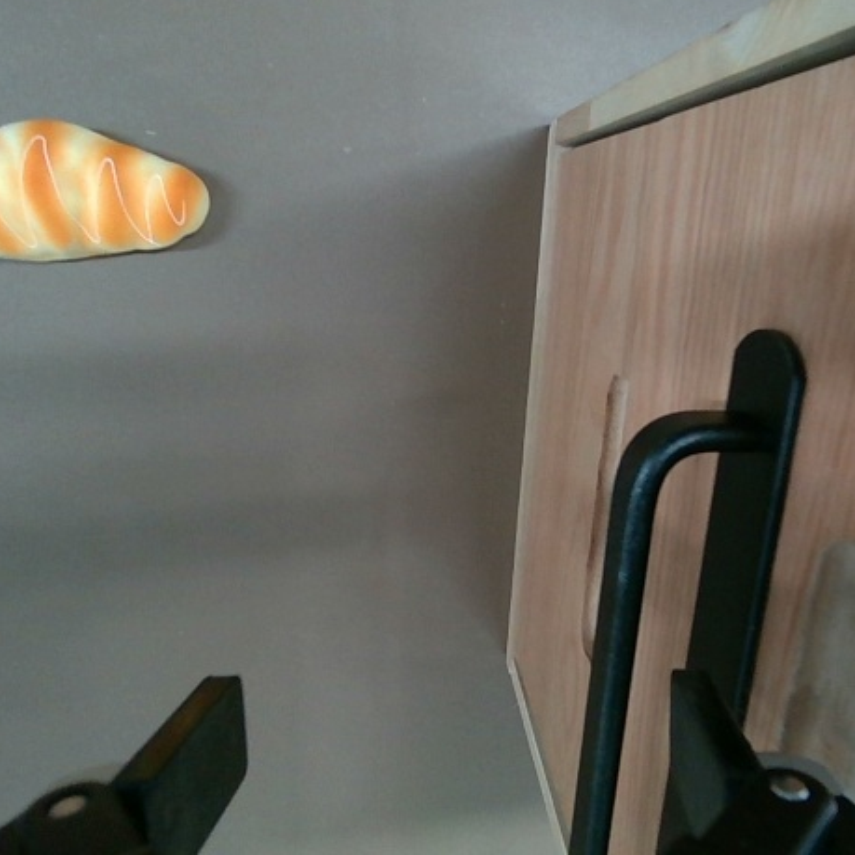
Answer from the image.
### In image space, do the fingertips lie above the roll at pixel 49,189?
no

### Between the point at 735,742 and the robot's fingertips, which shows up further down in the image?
the point at 735,742

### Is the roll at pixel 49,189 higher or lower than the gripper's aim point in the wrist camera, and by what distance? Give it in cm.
12.8 cm up

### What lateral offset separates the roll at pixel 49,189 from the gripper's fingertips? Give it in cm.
19.6 cm left

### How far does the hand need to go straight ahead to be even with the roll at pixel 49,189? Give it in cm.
19.0 cm

